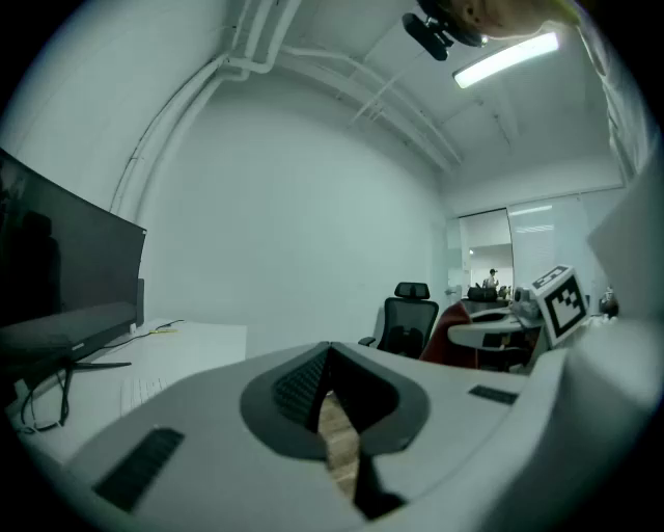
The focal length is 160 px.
Looking through the camera, the spot at pixel 194,324 is about seventy-four centimetres away.
Between the spot at pixel 305,315 and the spot at pixel 366,335, the more distant from the lens is the spot at pixel 366,335.
The spot at pixel 366,335 and the spot at pixel 465,363 sit about one hundred forty-seven centimetres from each other.
The spot at pixel 465,363 has a depth from the camera of sixteen centimetres.
From the camera's viewpoint, the farther of the spot at pixel 446,142 and the spot at pixel 261,126 is the spot at pixel 446,142.
The spot at pixel 397,186 appears at a camera distance of one hundred ninety-four centimetres.
